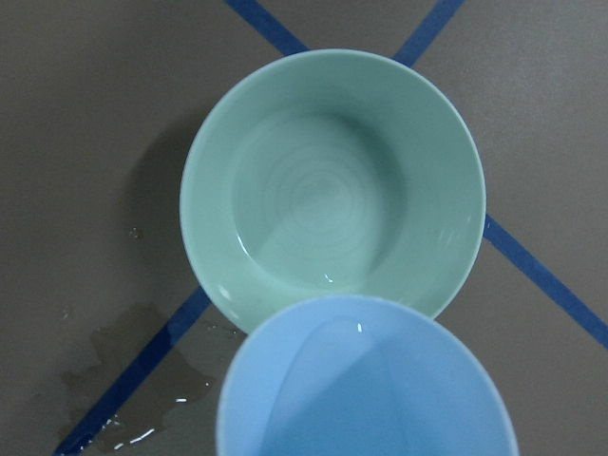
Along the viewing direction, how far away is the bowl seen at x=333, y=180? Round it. About 8in from the camera.
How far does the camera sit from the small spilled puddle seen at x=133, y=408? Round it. About 8in from the camera.
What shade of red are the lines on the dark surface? They aren't red; they're blue.
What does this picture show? A pale green round container and a light blue one are seen from above, over a dark surface with blue lines and some spilled liquid.
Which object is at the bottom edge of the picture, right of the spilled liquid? It is a light blue round container, like a cup or bowl.
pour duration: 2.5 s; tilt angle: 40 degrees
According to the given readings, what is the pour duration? 2.5 s
